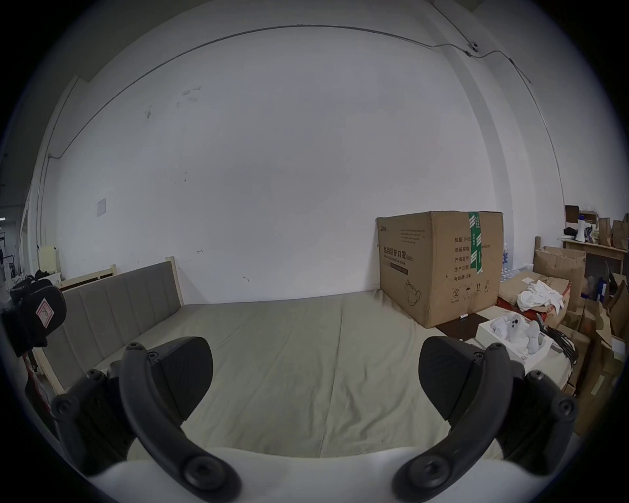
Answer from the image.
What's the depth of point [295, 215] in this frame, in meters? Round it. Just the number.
1.18
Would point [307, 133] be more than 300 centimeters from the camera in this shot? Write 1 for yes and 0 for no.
0
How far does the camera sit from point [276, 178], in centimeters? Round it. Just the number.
115
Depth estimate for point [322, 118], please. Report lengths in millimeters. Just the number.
1103
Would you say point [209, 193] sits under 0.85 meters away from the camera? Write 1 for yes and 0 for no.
0
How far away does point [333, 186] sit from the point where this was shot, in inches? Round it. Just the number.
46
